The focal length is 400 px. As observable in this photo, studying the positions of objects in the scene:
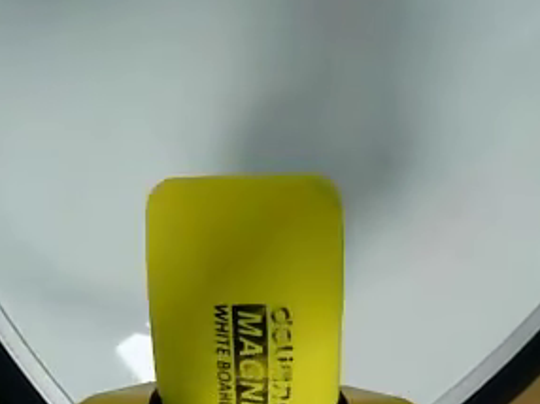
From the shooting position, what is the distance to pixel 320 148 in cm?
21.9

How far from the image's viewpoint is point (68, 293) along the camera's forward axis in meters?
0.211

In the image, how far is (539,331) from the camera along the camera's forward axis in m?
0.232

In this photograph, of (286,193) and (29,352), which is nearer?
(286,193)

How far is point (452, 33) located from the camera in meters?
0.224

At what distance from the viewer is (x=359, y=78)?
8.69 inches

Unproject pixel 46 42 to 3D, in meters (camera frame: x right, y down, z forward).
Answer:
(-0.140, -0.103, 0.209)

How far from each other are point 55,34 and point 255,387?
23.5 centimetres

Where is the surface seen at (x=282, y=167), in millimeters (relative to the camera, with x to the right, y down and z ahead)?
(7, -19, 218)

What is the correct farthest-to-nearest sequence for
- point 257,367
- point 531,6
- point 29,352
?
point 531,6 → point 29,352 → point 257,367

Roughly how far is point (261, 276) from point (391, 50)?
0.620 ft

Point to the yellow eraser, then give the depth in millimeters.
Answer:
(244, 325), 87 millimeters

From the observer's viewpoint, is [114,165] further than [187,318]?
Yes

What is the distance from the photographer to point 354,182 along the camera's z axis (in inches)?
8.69

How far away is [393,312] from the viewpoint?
22.3cm

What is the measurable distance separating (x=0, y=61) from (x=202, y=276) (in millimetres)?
230

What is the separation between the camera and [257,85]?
0.217m

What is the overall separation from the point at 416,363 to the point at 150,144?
0.683ft
